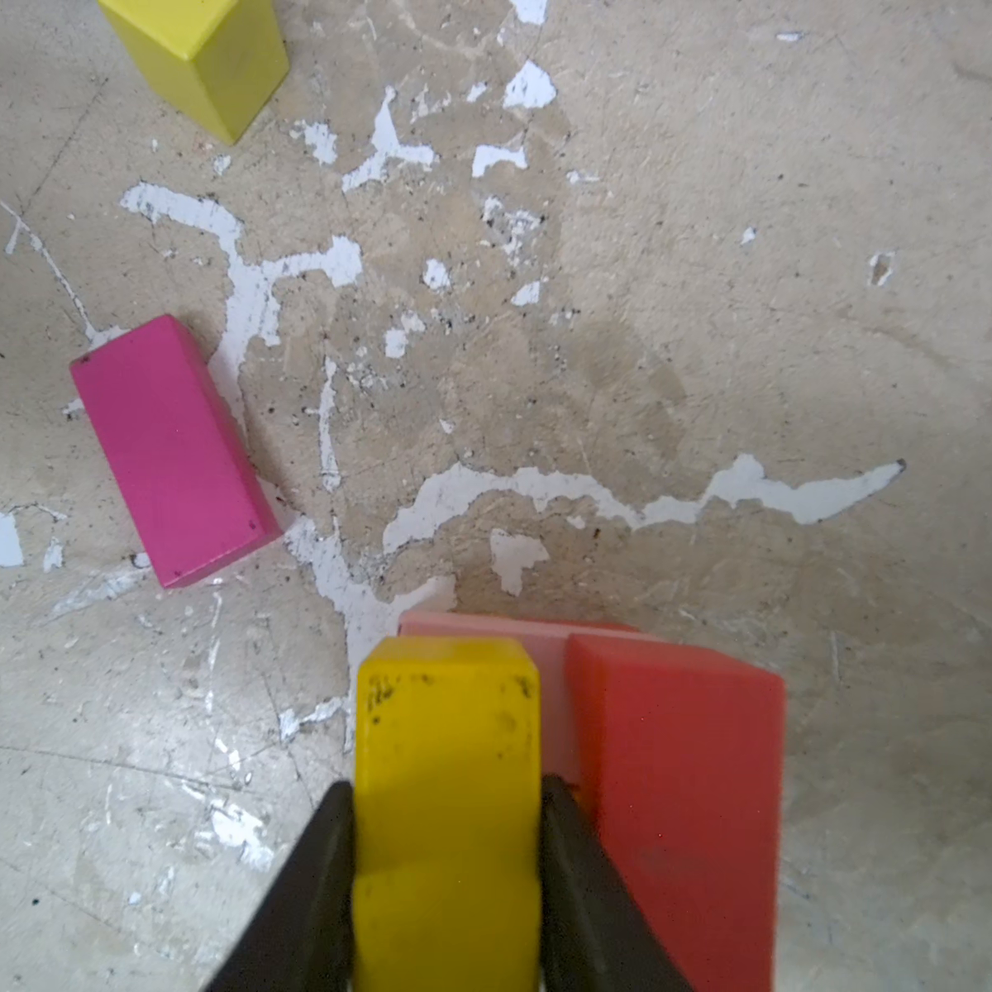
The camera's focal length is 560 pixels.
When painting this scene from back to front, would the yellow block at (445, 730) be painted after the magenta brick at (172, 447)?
yes
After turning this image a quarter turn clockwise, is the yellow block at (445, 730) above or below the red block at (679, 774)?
above
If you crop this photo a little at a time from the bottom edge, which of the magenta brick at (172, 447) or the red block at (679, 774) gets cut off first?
the red block
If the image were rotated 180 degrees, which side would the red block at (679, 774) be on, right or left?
left
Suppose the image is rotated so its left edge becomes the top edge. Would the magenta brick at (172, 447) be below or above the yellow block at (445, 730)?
above
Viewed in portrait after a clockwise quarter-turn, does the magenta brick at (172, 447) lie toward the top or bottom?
top
